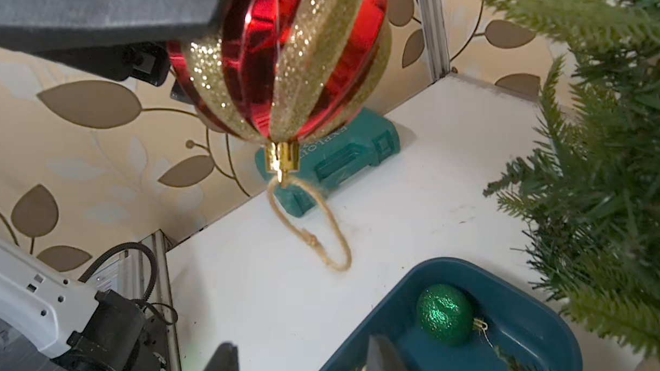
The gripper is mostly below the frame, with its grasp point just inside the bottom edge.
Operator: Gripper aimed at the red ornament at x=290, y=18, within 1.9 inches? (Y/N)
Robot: N
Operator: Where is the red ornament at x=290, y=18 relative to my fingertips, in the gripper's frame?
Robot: left: 0.1 inches, then up: 3.0 inches, then forward: 1.2 inches
